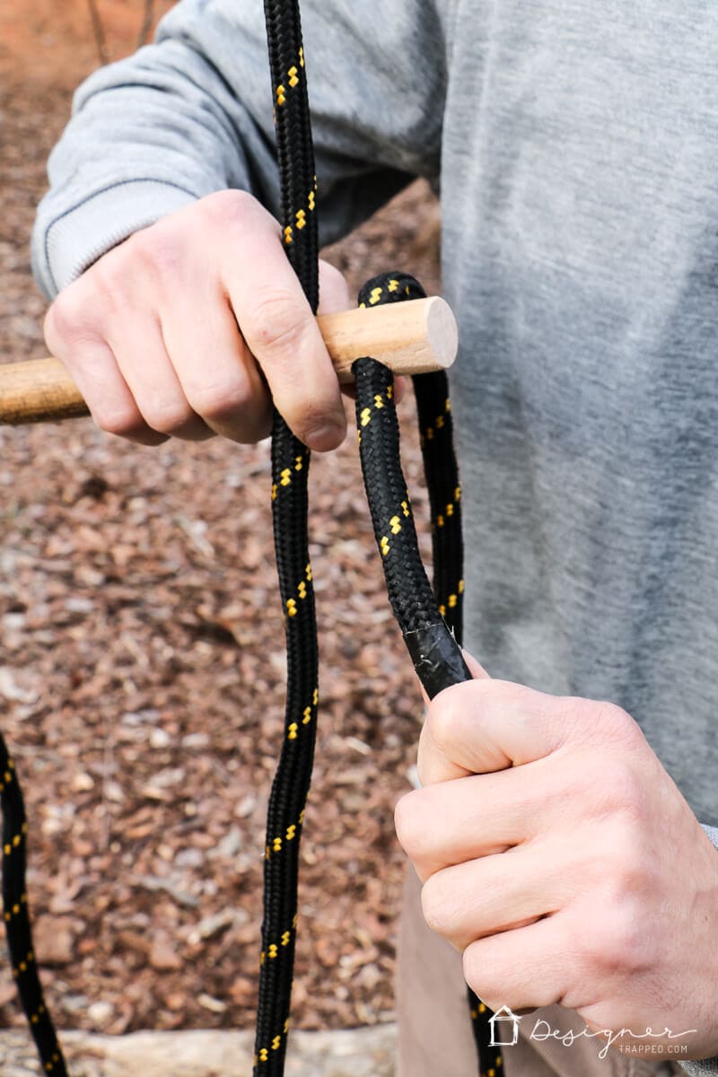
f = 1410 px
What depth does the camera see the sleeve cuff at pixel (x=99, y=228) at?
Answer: 668 mm
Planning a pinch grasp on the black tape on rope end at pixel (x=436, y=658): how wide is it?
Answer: 19 mm
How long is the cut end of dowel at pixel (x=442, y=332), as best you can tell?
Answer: 30 mm
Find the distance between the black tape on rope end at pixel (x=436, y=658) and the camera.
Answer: 536 mm
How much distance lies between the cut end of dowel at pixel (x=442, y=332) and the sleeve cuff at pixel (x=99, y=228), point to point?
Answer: 193 mm
